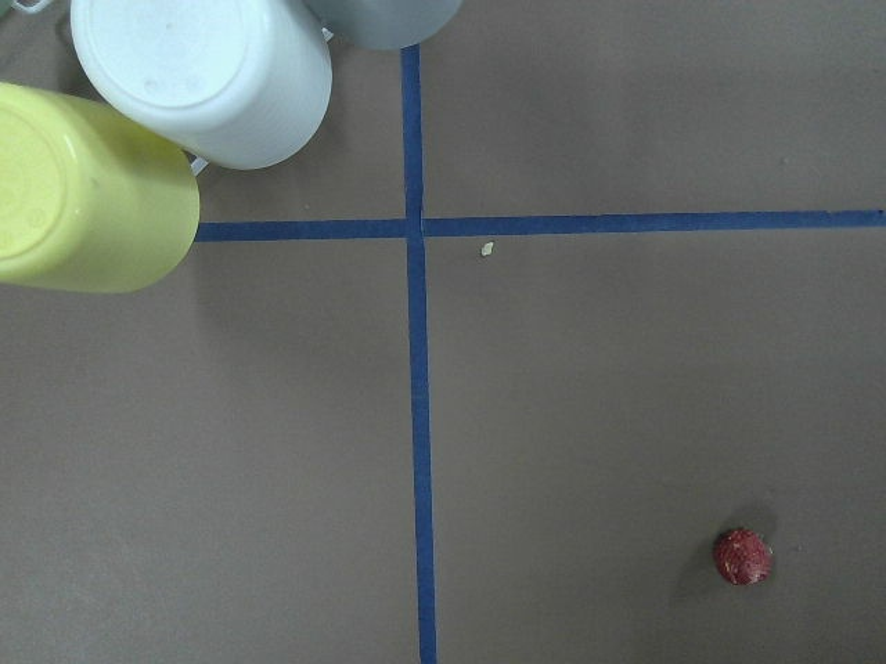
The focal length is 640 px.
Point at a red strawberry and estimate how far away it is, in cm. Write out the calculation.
Location: (742, 559)
Opposite edges: (716, 565), (769, 548)
Apparent span = sqrt((769 - 716)^2 + (565 - 548)^2) = 56 px
Physical span ≈ 3.1 cm
Distance from the camera = focal length * physical span / apparent span = 640 * 3.1 / 56 = 35.4 cm
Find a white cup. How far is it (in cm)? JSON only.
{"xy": [229, 76], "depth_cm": 18.5}
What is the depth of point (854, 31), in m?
0.350
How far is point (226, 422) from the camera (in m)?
0.350
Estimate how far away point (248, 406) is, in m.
0.350
